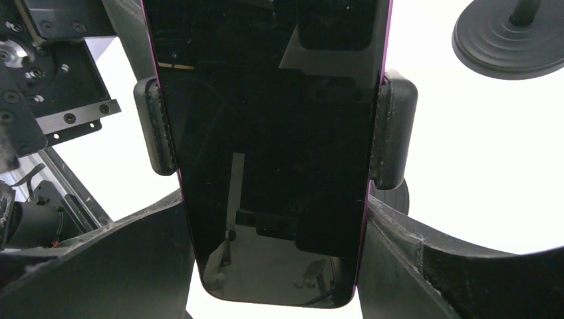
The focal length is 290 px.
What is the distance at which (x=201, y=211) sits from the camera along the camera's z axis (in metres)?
0.11

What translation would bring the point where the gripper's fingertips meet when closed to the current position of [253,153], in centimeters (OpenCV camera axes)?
(-0.7, -2.0, -4.9)

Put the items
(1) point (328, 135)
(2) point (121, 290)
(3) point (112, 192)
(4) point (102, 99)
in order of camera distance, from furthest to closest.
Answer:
(3) point (112, 192) > (4) point (102, 99) > (1) point (328, 135) > (2) point (121, 290)

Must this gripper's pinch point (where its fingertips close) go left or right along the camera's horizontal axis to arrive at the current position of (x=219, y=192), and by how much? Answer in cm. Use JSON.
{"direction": "left", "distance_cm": 2.0}

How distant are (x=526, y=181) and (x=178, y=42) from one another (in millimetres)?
302

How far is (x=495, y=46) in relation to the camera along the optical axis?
0.943 ft

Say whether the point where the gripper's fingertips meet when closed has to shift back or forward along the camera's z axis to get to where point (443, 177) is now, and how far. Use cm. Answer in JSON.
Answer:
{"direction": "forward", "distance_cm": 12.5}

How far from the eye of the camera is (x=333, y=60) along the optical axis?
0.09 meters

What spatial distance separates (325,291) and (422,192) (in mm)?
194

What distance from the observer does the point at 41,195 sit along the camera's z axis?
0.47 meters

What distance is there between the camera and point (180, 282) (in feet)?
0.38

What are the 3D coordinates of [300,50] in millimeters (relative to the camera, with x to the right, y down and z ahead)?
(6, -32, 84)

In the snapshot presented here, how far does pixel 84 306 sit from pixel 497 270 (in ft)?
0.27

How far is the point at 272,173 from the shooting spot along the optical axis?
10.3cm

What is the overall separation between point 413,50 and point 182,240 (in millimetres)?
333

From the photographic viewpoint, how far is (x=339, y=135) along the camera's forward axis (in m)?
0.09

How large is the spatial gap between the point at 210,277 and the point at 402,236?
0.08 metres

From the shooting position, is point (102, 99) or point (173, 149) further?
point (102, 99)

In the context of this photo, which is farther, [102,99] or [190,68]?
[102,99]

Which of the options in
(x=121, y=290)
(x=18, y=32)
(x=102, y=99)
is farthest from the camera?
(x=102, y=99)

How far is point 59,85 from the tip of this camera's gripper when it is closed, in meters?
0.13

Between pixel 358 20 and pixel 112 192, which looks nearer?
pixel 358 20

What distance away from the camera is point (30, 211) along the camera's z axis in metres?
0.39

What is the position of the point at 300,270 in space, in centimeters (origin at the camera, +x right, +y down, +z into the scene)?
(0.9, 4.8, 12.1)

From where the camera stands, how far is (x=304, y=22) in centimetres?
8.1

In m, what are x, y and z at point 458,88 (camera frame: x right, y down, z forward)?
(0.189, -0.074, 0.300)
